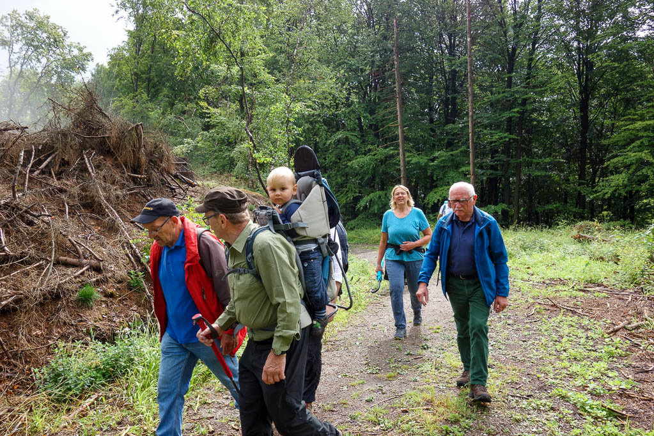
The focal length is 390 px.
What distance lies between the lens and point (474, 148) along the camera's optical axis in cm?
2103

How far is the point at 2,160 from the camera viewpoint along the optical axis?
7.45 metres

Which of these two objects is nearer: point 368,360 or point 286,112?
point 368,360

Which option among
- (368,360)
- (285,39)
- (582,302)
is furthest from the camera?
(285,39)

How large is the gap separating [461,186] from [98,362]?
4.39 m

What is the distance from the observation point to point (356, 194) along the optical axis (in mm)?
24797

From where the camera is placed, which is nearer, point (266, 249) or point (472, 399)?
point (266, 249)

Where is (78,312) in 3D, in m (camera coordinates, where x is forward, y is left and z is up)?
(5.45, 3.50, -1.34)

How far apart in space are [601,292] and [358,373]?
4927mm

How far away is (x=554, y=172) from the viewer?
2161cm

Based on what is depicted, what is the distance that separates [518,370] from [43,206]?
25.0 ft

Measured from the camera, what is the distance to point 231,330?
256 centimetres

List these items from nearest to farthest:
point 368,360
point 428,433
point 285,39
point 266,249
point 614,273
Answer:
1. point 266,249
2. point 428,433
3. point 368,360
4. point 614,273
5. point 285,39

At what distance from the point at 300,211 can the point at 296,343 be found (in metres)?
0.79

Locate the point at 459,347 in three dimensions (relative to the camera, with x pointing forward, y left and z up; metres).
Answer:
(3.77, -1.30, -1.26)

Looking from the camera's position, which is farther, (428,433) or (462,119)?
(462,119)

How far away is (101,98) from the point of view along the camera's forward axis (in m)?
9.25

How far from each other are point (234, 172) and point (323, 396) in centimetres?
1498

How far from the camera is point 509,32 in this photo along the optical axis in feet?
65.7

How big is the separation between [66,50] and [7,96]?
9575 millimetres

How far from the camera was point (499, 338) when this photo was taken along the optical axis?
5168mm

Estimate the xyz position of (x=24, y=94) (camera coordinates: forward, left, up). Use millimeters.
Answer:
(39375, 30742, 12576)

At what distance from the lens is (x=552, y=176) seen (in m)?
21.3
